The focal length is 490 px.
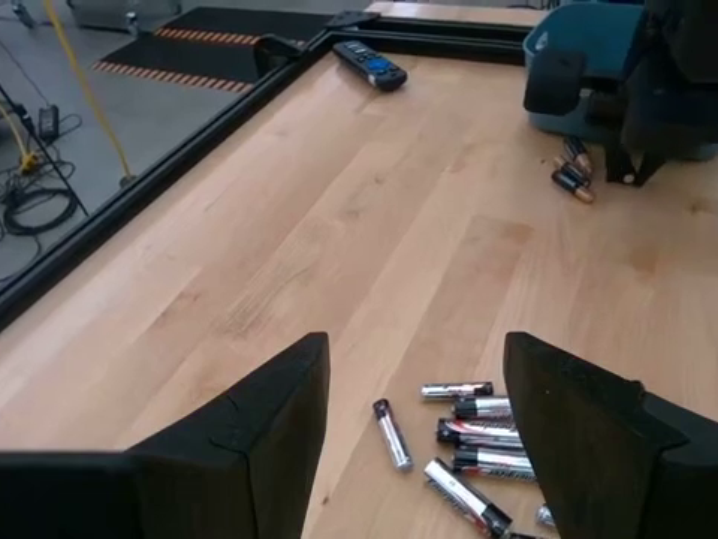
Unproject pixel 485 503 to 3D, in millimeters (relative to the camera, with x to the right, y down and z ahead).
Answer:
(63, 117, 239)

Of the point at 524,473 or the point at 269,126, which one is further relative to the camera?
the point at 269,126

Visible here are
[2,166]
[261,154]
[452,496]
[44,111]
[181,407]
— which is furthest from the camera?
[44,111]

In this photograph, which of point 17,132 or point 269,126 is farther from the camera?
point 17,132

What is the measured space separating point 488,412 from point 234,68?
3.10 metres

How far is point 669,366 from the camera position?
290 millimetres

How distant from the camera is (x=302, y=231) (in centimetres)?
42.6

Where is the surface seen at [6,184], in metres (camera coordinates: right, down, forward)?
(-1.754, -0.421, 2.449)

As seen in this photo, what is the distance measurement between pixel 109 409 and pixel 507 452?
25.5 cm

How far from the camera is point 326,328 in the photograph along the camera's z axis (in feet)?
1.14

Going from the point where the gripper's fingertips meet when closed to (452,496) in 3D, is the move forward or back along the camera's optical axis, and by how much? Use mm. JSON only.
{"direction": "forward", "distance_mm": 137}

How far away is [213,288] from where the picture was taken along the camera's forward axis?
1.288 feet

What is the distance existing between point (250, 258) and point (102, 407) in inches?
6.12

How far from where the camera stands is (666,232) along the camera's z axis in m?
0.37

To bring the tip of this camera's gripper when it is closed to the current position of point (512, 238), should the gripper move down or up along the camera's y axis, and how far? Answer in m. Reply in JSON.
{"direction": "up", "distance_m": 0.045}

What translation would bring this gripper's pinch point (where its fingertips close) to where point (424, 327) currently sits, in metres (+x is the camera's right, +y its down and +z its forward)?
(0.032, 0.020, 0.227)

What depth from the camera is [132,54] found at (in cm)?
335.5

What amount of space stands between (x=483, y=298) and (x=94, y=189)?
236.9 cm

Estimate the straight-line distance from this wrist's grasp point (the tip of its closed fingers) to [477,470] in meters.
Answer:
0.18

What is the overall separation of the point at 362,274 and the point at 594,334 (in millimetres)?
170

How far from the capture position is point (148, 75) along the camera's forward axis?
10.058 feet

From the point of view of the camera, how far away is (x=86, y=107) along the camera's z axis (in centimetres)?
293.5

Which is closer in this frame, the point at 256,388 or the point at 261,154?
the point at 256,388

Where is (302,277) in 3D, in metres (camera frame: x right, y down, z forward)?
(-0.044, 0.007, 0.387)

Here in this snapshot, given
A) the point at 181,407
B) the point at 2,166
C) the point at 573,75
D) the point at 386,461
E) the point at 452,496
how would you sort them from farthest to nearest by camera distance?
the point at 2,166
the point at 573,75
the point at 181,407
the point at 386,461
the point at 452,496

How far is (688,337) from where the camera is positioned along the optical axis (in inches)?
11.87
